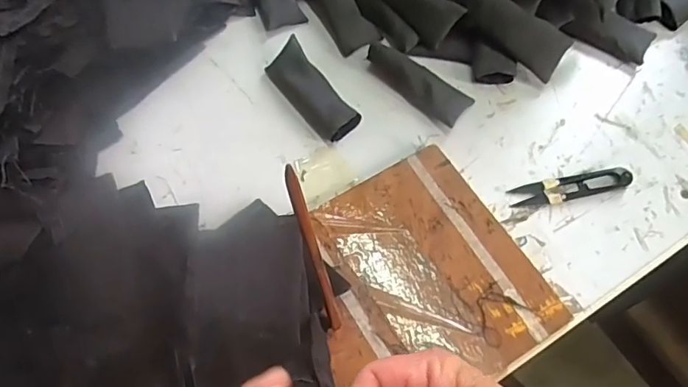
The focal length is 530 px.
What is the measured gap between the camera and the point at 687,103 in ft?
1.579

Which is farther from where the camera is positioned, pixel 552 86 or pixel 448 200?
pixel 552 86

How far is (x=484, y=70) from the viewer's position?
48.7cm

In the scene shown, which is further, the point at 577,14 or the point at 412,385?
the point at 577,14

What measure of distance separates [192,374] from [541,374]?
948 mm

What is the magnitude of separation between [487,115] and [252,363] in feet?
0.970

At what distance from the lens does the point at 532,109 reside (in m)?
0.485

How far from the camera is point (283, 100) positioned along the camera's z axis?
1.621ft

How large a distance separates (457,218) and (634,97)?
21.6 centimetres

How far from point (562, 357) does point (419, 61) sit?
856mm

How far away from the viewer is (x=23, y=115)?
435 millimetres

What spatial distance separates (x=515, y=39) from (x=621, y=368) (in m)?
0.893

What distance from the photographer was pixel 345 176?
45.9cm

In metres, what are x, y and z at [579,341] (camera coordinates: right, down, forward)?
(0.493, 0.309, 1.111)

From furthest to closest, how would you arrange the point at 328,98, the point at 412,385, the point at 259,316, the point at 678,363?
the point at 678,363 > the point at 328,98 > the point at 259,316 > the point at 412,385

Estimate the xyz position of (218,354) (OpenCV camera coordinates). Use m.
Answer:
(-0.086, 0.110, 0.362)

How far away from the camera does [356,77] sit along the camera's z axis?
0.504 metres

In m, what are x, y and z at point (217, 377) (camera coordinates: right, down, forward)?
(-0.084, 0.123, 0.354)

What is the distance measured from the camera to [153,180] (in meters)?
0.457

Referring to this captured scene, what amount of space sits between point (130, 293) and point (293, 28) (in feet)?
0.968

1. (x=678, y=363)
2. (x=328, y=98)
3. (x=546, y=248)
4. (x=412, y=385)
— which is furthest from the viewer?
(x=678, y=363)

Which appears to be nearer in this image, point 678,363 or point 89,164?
point 89,164

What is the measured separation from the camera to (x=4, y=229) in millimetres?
432
